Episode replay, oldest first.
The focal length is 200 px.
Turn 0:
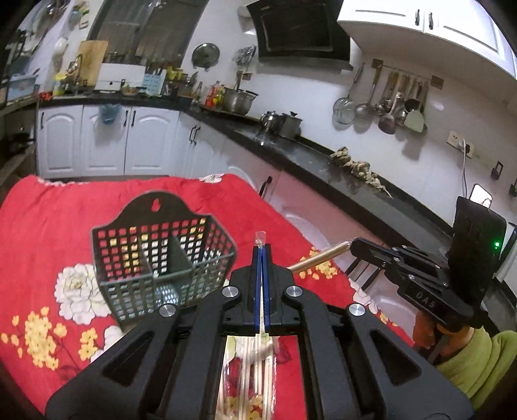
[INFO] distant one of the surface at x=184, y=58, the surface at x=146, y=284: The surface at x=184, y=58.
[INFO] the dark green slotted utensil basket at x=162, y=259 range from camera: 26.3 centimetres.
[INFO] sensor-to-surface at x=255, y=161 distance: 73.4 centimetres.
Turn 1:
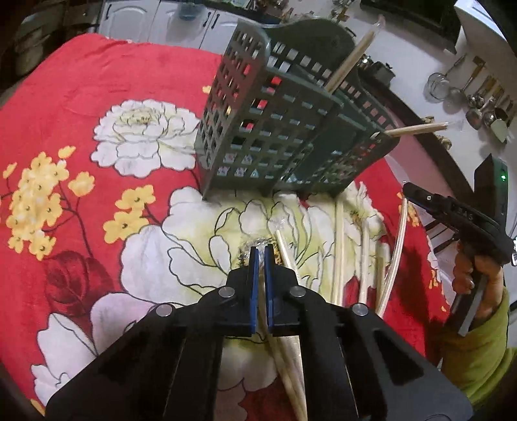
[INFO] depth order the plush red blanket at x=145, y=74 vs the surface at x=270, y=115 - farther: The plush red blanket at x=145, y=74.
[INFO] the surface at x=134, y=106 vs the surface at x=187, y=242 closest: The surface at x=187, y=242.
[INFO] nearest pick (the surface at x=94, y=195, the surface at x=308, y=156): The surface at x=94, y=195.
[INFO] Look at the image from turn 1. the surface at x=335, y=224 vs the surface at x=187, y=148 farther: The surface at x=335, y=224.
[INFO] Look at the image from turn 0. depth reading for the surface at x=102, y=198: 37.1 centimetres.
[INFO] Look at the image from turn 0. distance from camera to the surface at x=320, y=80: 105.4 centimetres.
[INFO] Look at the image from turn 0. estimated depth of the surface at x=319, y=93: 108.1 centimetres.
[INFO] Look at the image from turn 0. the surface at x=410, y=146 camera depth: 71.7 centimetres.
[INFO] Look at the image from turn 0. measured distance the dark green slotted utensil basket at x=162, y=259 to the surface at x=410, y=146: 104.7 centimetres.
